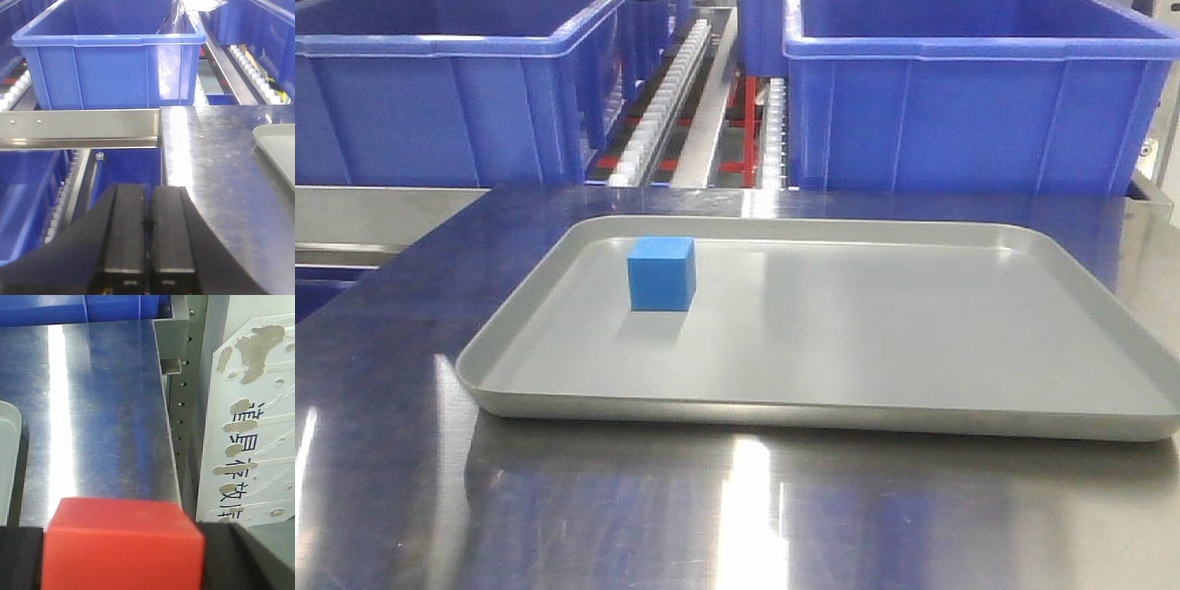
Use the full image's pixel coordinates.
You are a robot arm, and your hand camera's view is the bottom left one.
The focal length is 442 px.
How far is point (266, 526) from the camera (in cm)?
125.6
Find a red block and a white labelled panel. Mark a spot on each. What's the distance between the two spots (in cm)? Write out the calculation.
Red block: at (122, 583), depth ≈ 8.5 cm
White labelled panel: at (290, 427), depth ≈ 98.1 cm
Difference in the image plane ≈ 38.5 cm
Depth difference = 98.1 − 8.5 = 89.6 cm
Straight-line distance = √(difference in the image plane² + depth difference²) = √(38.5² + 89.6²) = 97.5 cm
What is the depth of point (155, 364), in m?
0.475
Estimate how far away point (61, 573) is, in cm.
8.5
